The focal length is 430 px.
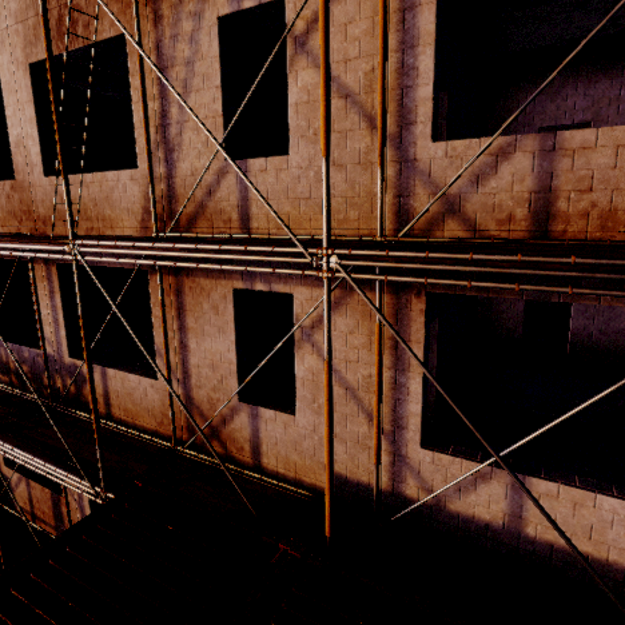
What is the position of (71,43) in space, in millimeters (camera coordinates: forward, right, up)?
(7454, -4421, 4936)

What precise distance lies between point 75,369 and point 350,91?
839 cm

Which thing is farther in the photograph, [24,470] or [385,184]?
[24,470]

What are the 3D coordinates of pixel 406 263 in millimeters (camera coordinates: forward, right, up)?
(3727, 814, 432)

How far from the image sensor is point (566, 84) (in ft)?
35.0

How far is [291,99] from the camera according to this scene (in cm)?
571

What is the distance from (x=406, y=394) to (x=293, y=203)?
122 inches

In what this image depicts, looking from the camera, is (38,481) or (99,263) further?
(38,481)

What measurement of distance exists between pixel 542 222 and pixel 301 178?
10.1 feet

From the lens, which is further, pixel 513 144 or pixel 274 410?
pixel 274 410

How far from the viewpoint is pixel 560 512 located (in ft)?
17.5

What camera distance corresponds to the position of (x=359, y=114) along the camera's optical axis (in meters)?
5.33

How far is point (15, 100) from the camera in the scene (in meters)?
8.60

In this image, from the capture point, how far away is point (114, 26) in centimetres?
689

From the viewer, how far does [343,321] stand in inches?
241

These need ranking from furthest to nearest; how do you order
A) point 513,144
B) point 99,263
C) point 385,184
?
point 99,263, point 385,184, point 513,144

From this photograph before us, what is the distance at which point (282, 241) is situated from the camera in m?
5.71

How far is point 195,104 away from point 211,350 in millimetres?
4041

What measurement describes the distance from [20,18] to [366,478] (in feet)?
34.9

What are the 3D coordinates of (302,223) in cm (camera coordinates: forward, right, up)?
(608, -15, 129)

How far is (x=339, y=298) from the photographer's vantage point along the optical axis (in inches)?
239

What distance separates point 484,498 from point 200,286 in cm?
526

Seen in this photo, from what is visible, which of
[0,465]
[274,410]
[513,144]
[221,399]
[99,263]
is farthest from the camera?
[0,465]
